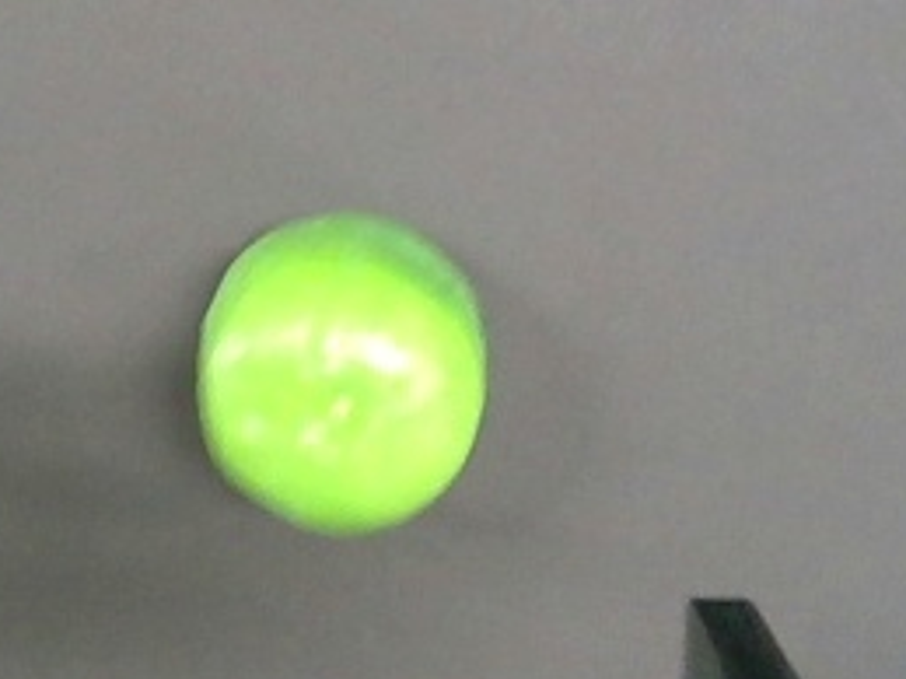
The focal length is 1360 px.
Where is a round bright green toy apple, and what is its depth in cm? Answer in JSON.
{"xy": [344, 341], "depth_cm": 31.5}
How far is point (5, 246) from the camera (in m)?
0.379
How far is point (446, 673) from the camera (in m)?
0.395
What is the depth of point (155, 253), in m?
0.379
